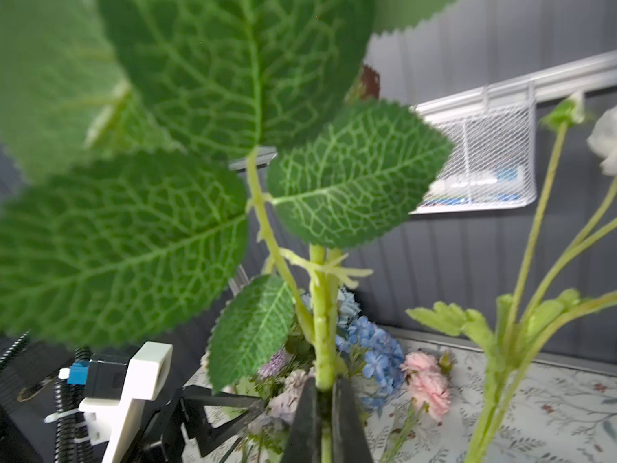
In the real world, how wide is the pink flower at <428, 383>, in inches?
2.3 in.
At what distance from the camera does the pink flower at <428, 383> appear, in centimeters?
46.1 cm.
